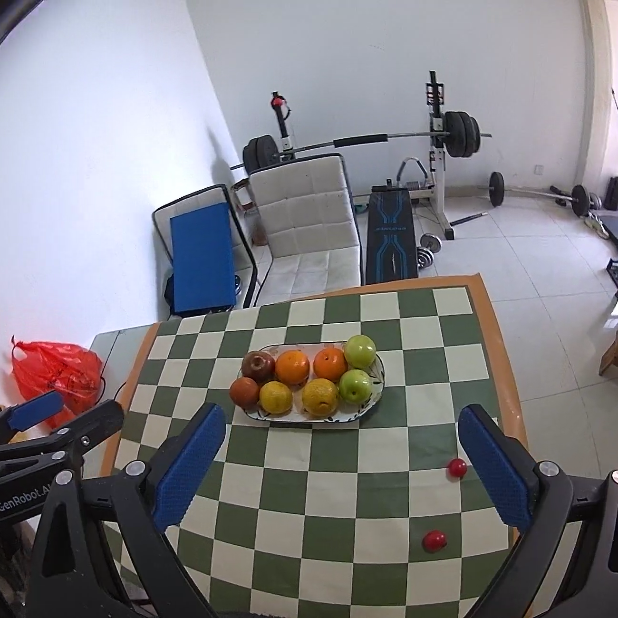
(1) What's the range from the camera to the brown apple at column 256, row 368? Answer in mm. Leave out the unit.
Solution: 502
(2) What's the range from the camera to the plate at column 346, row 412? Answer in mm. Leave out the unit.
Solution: 470
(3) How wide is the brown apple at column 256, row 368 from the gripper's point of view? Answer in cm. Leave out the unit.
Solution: 6.2
